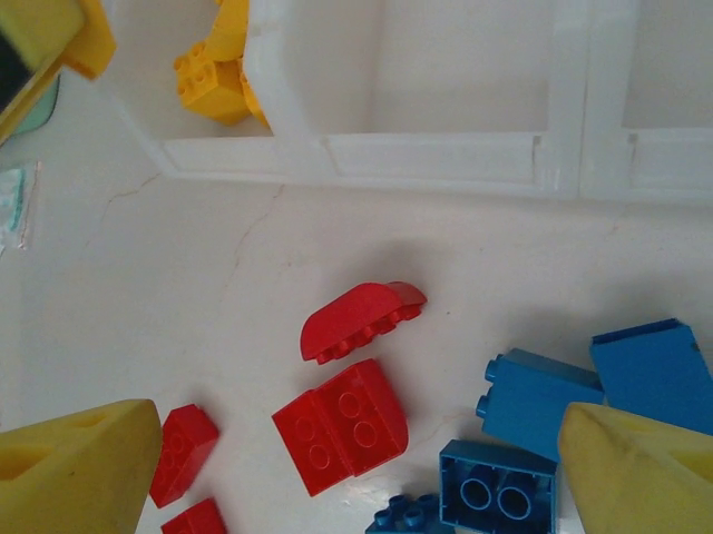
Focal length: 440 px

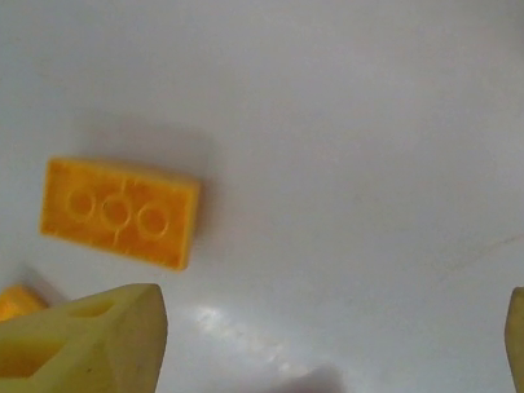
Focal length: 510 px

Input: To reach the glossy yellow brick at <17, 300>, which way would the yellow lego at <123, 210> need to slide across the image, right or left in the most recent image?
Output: left
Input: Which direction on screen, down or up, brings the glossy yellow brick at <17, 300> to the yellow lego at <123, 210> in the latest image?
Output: up
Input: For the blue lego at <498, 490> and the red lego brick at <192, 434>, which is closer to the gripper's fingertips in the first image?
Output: blue lego
